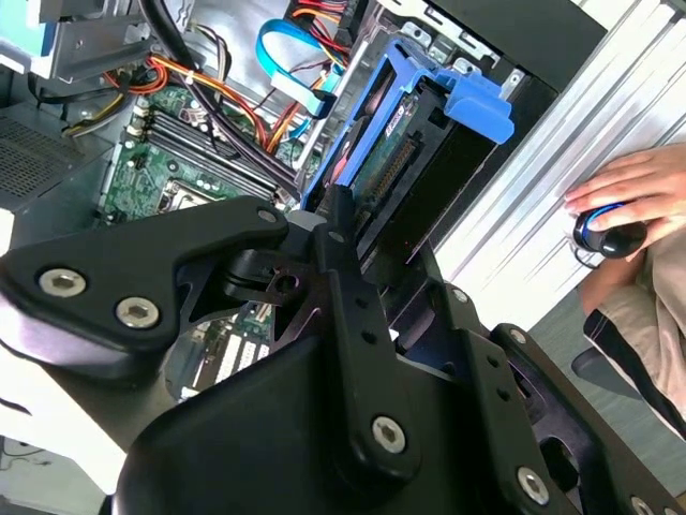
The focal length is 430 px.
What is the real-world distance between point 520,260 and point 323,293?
449 mm

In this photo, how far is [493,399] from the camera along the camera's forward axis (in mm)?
83

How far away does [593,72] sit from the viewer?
38.5 cm

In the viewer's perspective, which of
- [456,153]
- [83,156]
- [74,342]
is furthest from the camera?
[83,156]

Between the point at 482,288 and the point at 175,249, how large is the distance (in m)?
0.477

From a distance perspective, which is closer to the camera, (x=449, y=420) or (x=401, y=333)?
(x=449, y=420)

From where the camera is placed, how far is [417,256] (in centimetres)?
13.7

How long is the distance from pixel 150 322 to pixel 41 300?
0.015 metres

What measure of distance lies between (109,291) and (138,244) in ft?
0.047

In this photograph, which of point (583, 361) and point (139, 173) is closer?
point (139, 173)

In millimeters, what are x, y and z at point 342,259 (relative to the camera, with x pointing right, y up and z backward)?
(0, -1, -106)

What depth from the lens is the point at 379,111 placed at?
0.496 feet

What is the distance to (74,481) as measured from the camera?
201.6 cm

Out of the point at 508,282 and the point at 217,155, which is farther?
the point at 508,282

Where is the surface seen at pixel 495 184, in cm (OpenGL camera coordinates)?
(16.1, 7.4, -44.3)

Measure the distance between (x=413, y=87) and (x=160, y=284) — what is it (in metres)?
0.097

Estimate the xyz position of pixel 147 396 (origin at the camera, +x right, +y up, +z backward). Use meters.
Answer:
(-0.031, -0.023, -0.068)

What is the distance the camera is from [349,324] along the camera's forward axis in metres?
0.084

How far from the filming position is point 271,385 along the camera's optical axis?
72mm

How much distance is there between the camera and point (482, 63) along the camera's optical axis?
0.227 m

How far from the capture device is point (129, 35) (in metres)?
0.313

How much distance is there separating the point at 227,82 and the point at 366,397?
15.09 inches

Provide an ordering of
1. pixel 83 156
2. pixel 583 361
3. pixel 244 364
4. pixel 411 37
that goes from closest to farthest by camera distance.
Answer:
pixel 411 37
pixel 83 156
pixel 244 364
pixel 583 361
